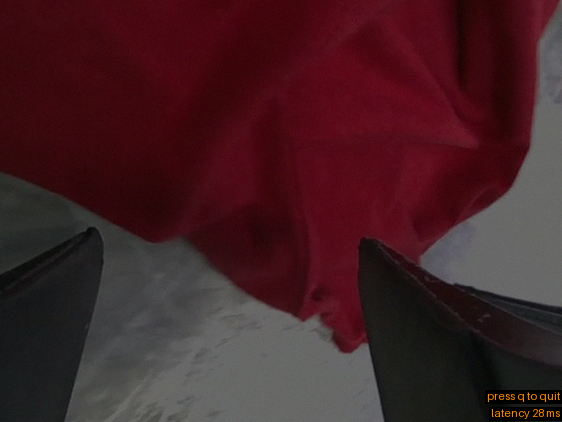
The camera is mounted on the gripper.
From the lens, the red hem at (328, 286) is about 27 cm away.
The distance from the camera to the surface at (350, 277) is 28 cm.
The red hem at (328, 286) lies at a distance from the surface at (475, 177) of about 13 cm.
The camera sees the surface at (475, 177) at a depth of 33 cm.
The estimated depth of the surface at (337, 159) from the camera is 23 cm.
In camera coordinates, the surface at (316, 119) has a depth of 20 cm.
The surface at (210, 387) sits 25 cm from the camera.
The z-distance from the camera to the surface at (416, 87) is 24 cm.
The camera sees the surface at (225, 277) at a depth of 22 cm.
